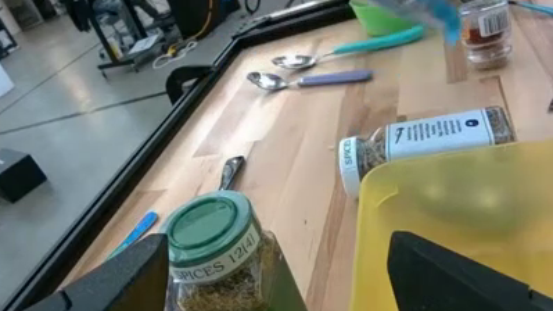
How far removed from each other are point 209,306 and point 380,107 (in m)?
0.308

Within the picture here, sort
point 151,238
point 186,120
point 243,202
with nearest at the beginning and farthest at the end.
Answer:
point 151,238
point 243,202
point 186,120

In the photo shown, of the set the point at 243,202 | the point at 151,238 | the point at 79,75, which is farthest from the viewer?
the point at 79,75

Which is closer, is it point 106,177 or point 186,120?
point 186,120

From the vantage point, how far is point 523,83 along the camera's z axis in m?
0.400

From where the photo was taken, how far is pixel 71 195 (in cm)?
267.0

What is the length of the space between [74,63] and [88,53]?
230 mm

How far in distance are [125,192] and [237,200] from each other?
29.9cm

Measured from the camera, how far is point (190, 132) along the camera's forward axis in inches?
21.80

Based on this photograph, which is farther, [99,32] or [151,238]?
[99,32]

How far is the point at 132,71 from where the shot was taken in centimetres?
455.3

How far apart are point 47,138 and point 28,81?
6.575ft

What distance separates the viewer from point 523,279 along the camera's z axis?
0.242 metres

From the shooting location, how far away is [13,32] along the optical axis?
5.469 m

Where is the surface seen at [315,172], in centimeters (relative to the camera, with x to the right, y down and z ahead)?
(3.2, 1.5, 39.0)

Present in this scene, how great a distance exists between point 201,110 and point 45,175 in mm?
2898

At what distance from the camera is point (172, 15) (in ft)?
14.941

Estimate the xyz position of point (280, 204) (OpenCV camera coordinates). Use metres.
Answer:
(0.002, 0.040, 0.368)

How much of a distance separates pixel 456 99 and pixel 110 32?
506.6 cm

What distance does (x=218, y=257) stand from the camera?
18.4 cm

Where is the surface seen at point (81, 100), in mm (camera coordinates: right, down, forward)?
(-1930, -539, 4288)

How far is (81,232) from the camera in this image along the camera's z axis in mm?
405

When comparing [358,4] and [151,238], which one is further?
[358,4]
